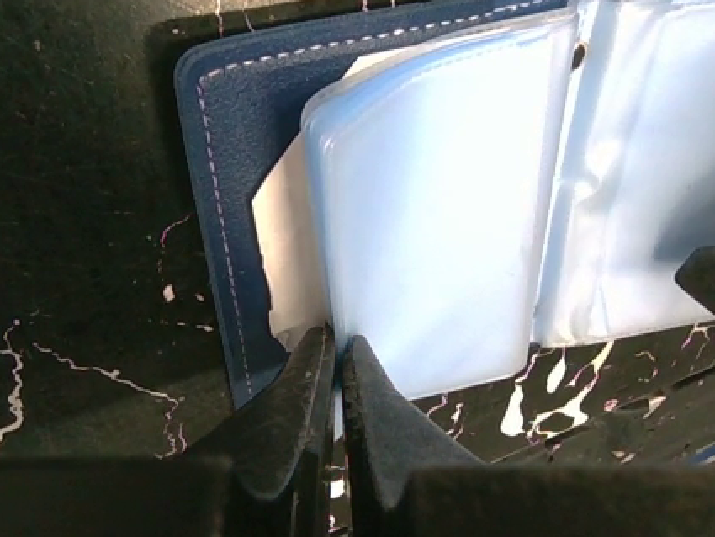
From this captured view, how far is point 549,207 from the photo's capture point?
0.488ft

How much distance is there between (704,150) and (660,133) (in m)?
0.015

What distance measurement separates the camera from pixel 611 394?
238 mm

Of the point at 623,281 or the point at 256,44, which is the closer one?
the point at 256,44

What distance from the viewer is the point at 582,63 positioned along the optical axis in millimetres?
132

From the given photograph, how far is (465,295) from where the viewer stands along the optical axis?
0.150 m

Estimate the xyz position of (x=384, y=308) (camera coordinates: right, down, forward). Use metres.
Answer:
(0.006, 0.009, 0.141)

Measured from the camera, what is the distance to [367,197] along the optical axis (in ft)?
0.402

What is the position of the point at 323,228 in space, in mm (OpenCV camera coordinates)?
(-6, -7, 122)

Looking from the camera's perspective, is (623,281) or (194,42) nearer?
(194,42)

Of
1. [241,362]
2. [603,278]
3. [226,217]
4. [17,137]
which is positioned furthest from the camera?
[603,278]

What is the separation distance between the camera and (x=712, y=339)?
24.7 cm

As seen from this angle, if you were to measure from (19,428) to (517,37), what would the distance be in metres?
0.126

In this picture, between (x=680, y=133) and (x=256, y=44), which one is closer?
(x=256, y=44)

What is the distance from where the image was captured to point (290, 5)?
0.356 ft

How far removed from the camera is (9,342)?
0.123 meters

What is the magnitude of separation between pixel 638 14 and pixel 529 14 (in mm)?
23

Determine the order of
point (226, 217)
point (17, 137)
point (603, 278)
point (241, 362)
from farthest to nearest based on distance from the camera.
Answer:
point (603, 278)
point (241, 362)
point (226, 217)
point (17, 137)

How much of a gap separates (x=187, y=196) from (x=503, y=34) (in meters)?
0.064

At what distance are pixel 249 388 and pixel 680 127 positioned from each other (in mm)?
113

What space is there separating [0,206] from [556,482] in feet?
0.339

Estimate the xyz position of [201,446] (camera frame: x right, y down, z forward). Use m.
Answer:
(-0.020, 0.023, 0.084)

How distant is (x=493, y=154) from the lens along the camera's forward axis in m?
0.131
